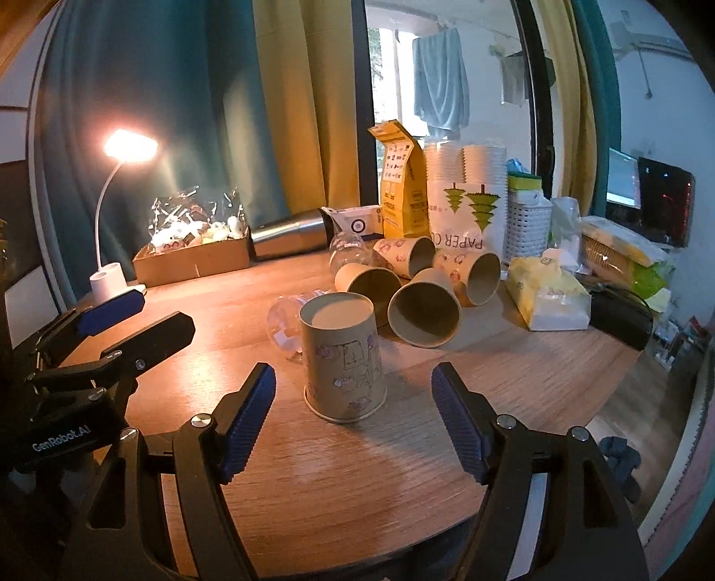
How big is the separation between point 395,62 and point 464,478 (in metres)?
3.40

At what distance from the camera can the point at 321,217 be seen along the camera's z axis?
54.5cm

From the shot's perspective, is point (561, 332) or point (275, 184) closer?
point (561, 332)

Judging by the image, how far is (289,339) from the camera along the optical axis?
0.906 ft

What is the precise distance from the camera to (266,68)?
14.89 inches

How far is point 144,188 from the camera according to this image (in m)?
0.44

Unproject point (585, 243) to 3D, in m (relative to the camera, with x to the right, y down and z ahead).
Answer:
(0.422, -0.092, 0.362)

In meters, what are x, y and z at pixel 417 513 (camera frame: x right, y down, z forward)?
(0.040, 0.137, 0.127)

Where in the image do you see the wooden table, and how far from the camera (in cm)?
[402, 469], 15.8 cm

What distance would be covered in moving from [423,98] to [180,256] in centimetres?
163.6

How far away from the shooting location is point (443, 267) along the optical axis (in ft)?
1.17

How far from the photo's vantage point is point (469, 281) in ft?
1.14

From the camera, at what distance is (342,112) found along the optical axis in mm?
484

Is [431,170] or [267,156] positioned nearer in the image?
[431,170]

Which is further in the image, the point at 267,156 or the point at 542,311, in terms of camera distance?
the point at 267,156

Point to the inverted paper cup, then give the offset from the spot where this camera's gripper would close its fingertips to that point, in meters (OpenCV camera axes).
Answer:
(342, 362), offset (-0.009, 0.010, 0.052)

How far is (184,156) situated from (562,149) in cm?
132.6

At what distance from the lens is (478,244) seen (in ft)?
1.33

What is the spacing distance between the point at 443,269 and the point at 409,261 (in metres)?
0.05
